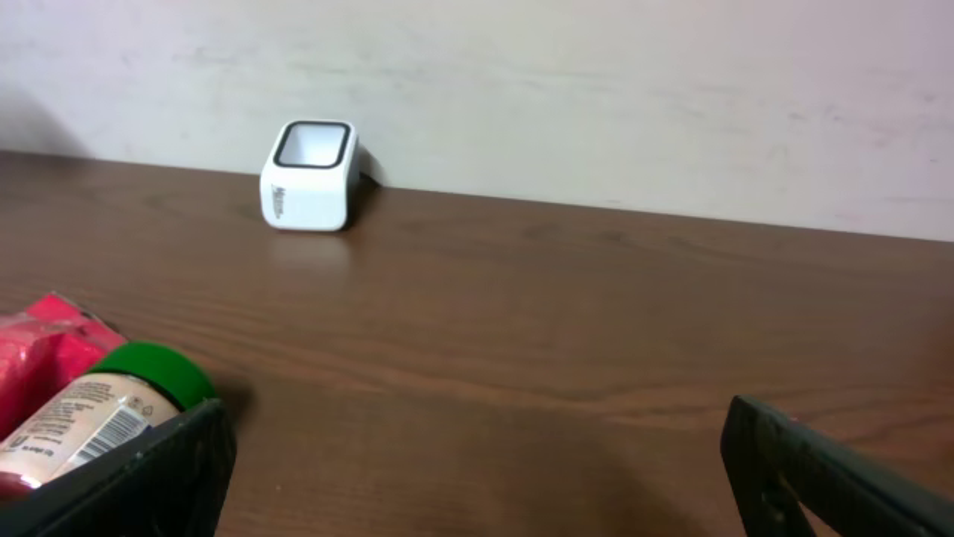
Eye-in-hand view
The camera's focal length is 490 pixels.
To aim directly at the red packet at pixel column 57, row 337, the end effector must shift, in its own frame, down.
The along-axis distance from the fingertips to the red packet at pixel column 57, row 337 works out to 169 mm.
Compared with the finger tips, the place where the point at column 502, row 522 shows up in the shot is lower.
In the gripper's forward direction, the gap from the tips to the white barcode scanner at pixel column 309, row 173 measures 404 mm.
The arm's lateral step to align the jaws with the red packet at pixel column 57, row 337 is 249 mm to the left.
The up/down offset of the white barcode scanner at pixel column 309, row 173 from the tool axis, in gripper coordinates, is 45 mm down.
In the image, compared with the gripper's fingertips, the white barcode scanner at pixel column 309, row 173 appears higher.
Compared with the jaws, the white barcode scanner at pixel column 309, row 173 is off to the left.
